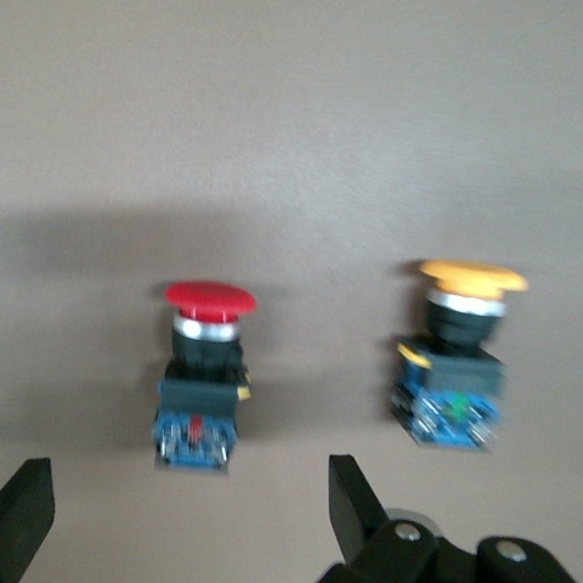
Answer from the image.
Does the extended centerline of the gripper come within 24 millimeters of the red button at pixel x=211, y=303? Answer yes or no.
No
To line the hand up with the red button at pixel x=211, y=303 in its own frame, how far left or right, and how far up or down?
0.7 centimeters right; 5.3 centimeters up.
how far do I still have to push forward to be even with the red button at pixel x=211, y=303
About 3.2 centimeters.
